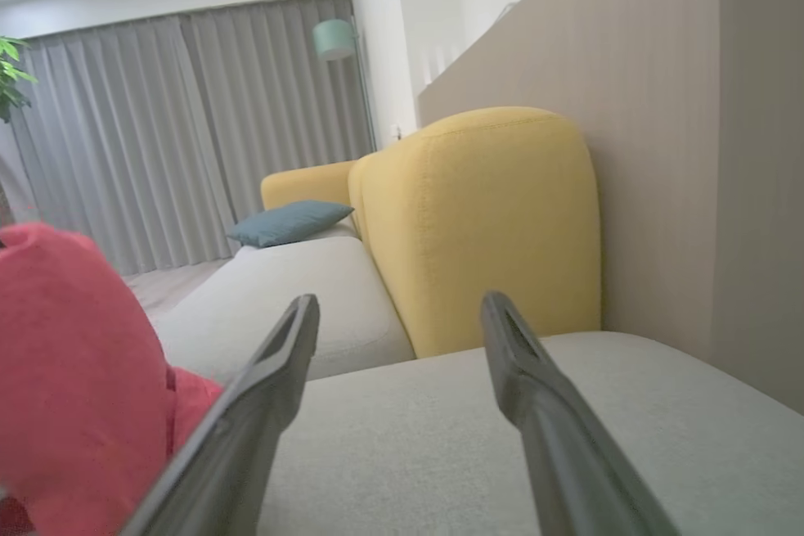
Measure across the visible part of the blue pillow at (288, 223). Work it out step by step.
True size: about 52.4 cm
Endpoints: (235, 240), (347, 206)
Size in pixels = sqrt((347 - 235)^2 + (240 - 206)^2) = 117 px
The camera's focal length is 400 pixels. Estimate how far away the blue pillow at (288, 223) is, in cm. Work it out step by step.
Depth = focal length * true size / size in pixels = 400 * 52.4 / 117 = 179.1 cm
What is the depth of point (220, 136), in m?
3.508
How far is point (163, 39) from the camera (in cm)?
326.5
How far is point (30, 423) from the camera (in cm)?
17.4
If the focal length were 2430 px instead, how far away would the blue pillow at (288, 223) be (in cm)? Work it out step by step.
Depth = focal length * true size / size in pixels = 2430 * 52.4 / 117 = 1088.3 cm
